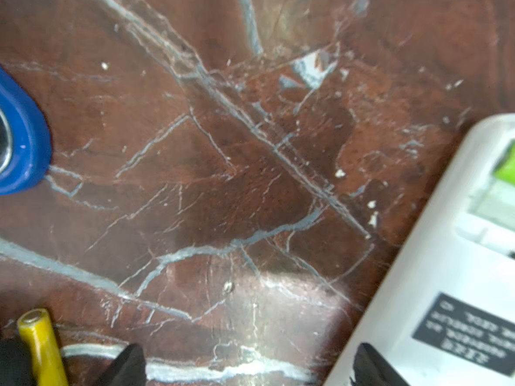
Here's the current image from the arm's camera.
Should the camera pan right to bring the loose battery at (42, 360) to the centre of the shot?
no
In the camera image, which side of the loose battery at (42, 360), left or right, is the one farther from the gripper?
left
